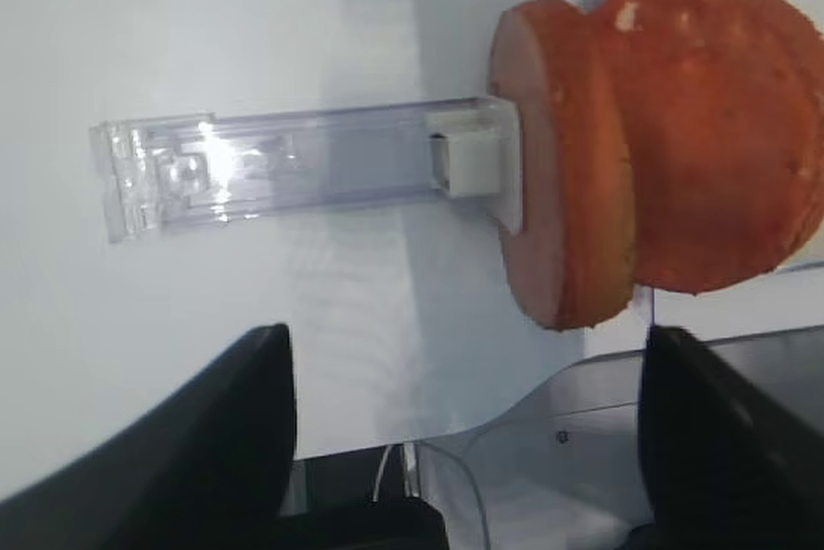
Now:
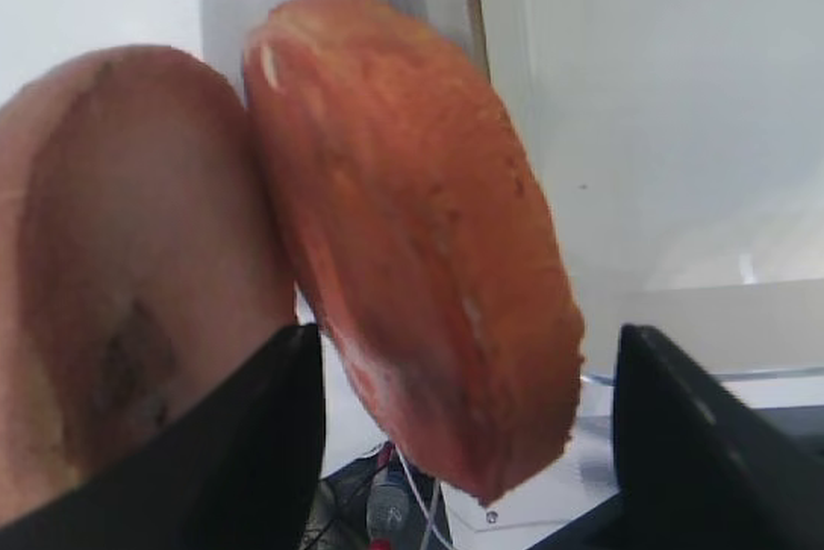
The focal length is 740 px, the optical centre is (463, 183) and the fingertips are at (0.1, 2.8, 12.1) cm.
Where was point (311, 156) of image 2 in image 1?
[658, 64]
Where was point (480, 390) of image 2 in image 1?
[815, 147]
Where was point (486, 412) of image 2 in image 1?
[814, 165]
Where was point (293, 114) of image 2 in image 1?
[643, 40]
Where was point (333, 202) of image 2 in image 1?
[671, 87]
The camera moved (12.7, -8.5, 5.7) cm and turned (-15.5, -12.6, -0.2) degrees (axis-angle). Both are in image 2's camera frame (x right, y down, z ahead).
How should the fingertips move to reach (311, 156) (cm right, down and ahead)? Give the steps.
Same point in image 1: (658, 64)
Lens distortion: small
Without the rotation = (658, 64) rotated by (15.5, 12.6, 0.2) degrees = (876, -179)
Shift in x = 876 - 311 = 565 px
Pixels from centre = 876 - 463 = 413 px
Depth = (focal length * move right - pixels from centre * move ahead) / shift = (740 * 12.7 - 413 * 5.7) / 565 = (9398 - 2354.1) / 565 = 7043.9 / 565 = 12.5 cm
Right of the camera = (x - centre x) * depth / focal length = (311 - 463) * 12.5 / 740 = -2.6 cm
Down from the camera = (y - centre y) * depth / focal length = (156 - 183) * 12.5 / 740 = -0.5 cm
Offset = (right, down, depth) - fingertips = (-2.6, -0.5, 12.5) - (0.1, 2.8, 12.1) = (-2.7, -3.3, 0.4) cm
Is that point where the fingertips would close? no
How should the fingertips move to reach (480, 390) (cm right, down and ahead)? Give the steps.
Same point in image 1: (815, 147)
Lens distortion: small
Without the rotation = (815, 147) rotated by (15.5, 12.6, 0.2) degrees = (1072, -83)
Shift in x = 1072 - 480 = 592 px
Pixels from centre = 1072 - 463 = 609 px
Depth = (focal length * move right - pixels from centre * move ahead) / shift = (740 * 12.7 - 609 * 5.7) / 592 = (9398 - 3471.3) / 592 = 5926.7 / 592 = 10.0 cm
Right of the camera = (x - centre x) * depth / focal length = (480 - 463) * 10.0 / 740 = 0.2 cm
Down from the camera = (y - centre y) * depth / focal length = (390 - 183) * 10.0 / 740 = 2.8 cm
Offset = (right, down, depth) - fingertips = (0.2, 2.8, 10.0) - (0.1, 2.8, 12.1) = (0.1, 0.0, -2.1) cm
Is that point where the fingertips would close? yes
